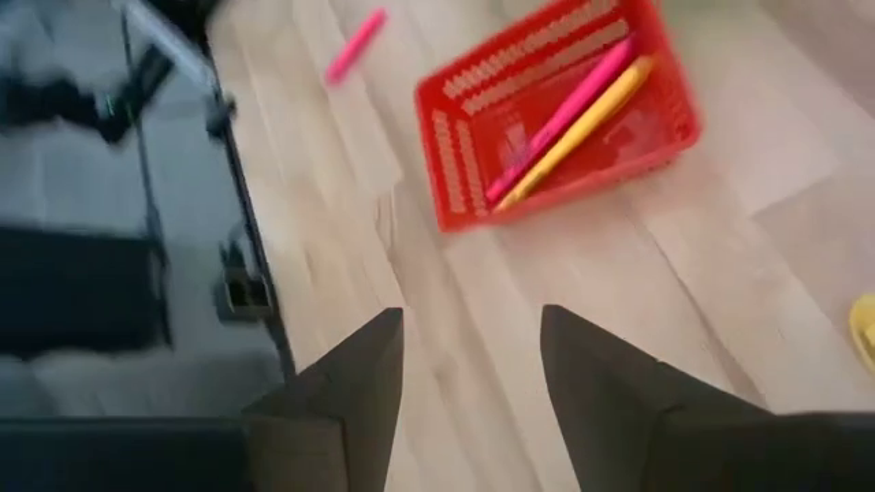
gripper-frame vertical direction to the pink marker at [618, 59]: up
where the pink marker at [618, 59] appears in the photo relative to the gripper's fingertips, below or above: above
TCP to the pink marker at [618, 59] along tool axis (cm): 19.9
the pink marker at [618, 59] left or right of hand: right
